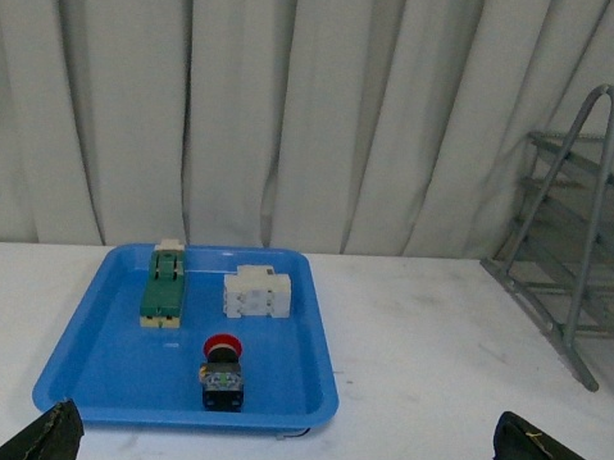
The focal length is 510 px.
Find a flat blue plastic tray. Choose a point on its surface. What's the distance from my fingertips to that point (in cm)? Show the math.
Where the fingertips would meet: pixel (277, 407), depth: about 10.2 cm
Flat blue plastic tray: pixel (107, 370), depth: about 50.7 cm
Ahead = object depth - fingertip depth = 50.7 - 10.2 = 40.5 cm
Right of the fingertips: about -13.4 cm
Down from the fingertips: about 4.9 cm
Total distance = sqrt(ahead^2 + right^2 + down^2) = sqrt(40.5^2 + (-13.4)^2 + 4.9^2) = 42.9 cm
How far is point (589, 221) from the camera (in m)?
0.512
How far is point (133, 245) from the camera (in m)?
0.675
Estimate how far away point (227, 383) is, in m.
0.449
